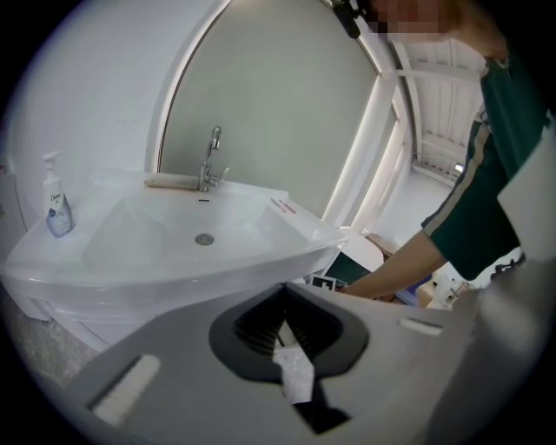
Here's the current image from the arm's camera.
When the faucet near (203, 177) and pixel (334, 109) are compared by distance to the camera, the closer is the faucet near (203, 177).
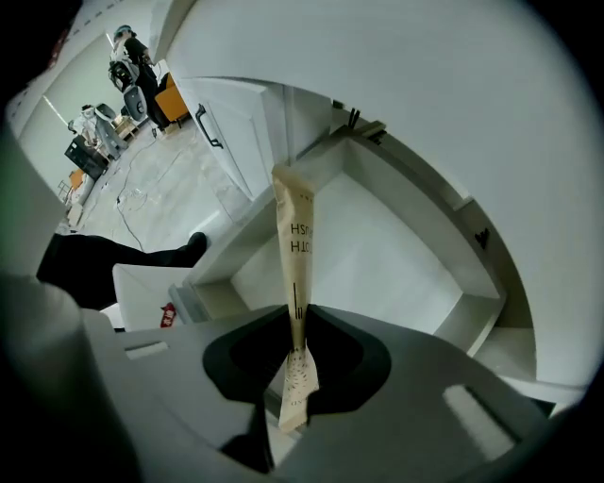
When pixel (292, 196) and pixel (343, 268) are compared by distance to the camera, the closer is pixel (292, 196).
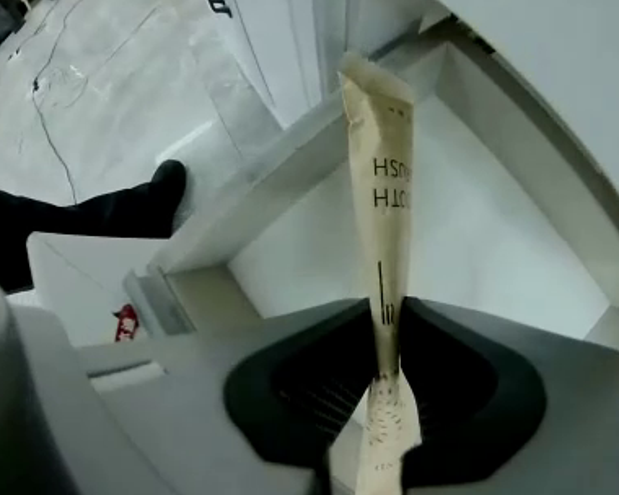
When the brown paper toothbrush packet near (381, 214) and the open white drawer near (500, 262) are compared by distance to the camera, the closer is the brown paper toothbrush packet.
